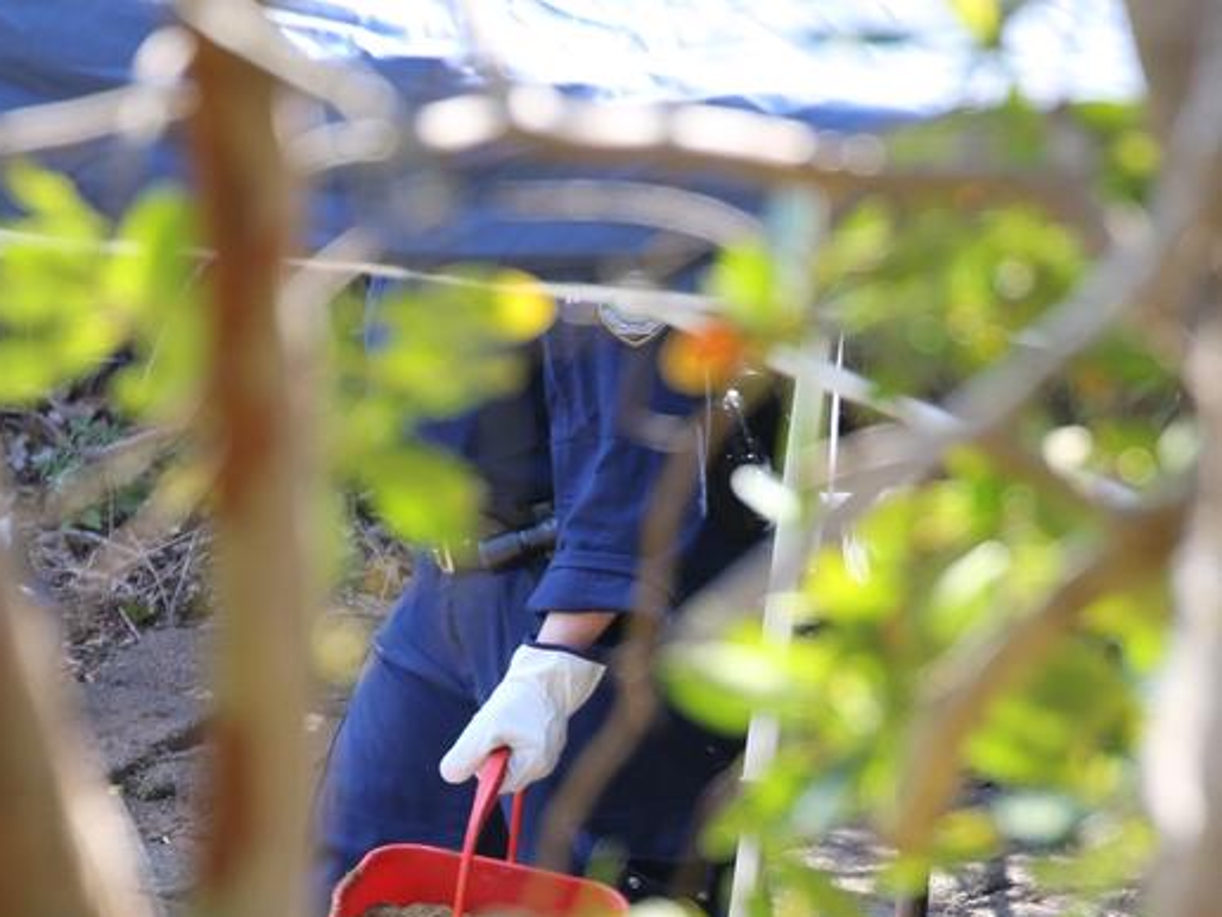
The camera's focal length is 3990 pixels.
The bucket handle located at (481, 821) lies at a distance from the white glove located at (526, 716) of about 0.18 metres.
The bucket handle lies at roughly 3.62 metres from the camera.
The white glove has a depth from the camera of 3.77 metres.
